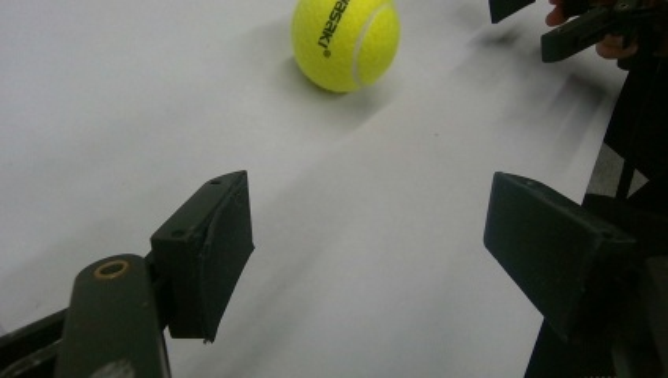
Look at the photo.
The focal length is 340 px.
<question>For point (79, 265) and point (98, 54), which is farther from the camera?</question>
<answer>Point (98, 54).</answer>
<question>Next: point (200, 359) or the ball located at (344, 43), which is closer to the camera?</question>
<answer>Point (200, 359).</answer>
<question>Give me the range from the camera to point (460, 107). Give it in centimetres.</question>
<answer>26.2 centimetres.</answer>
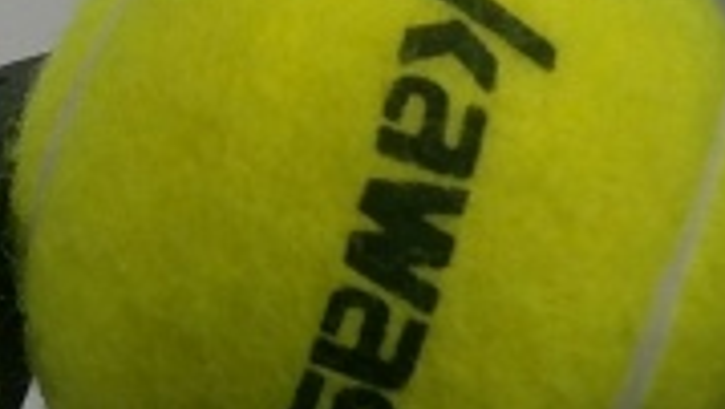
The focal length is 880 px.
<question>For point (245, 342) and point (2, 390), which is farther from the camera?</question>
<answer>Point (2, 390).</answer>
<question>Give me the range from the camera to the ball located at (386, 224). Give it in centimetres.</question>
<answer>4.4 centimetres.</answer>
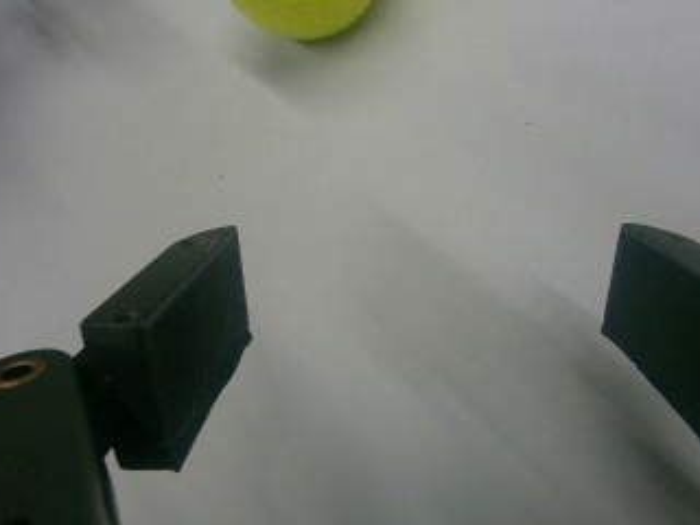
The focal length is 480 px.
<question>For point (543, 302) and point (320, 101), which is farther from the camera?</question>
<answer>Point (320, 101).</answer>
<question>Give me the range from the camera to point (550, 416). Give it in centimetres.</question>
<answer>10.8 centimetres.</answer>
